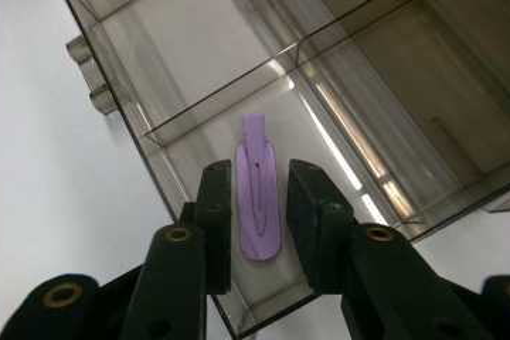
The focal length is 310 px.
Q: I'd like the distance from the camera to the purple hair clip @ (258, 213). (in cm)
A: 9.5 centimetres
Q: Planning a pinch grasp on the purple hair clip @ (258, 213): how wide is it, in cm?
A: 1.2 centimetres
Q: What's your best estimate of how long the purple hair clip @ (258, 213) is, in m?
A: 0.052 metres
